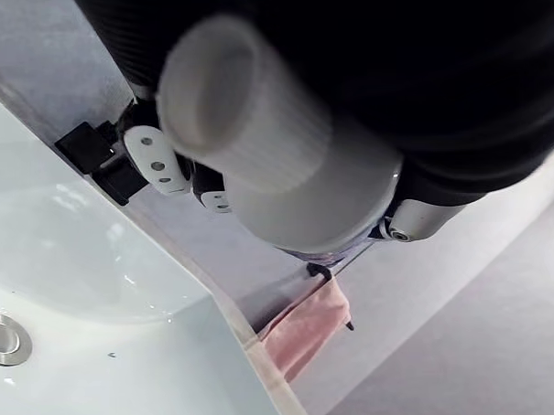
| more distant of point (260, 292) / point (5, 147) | Point (260, 292). |
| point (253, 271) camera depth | 23.4 in. |
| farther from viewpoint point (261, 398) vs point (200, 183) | Point (261, 398). |
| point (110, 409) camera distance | 9.4 in. |
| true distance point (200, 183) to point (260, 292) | 21.8 in. |
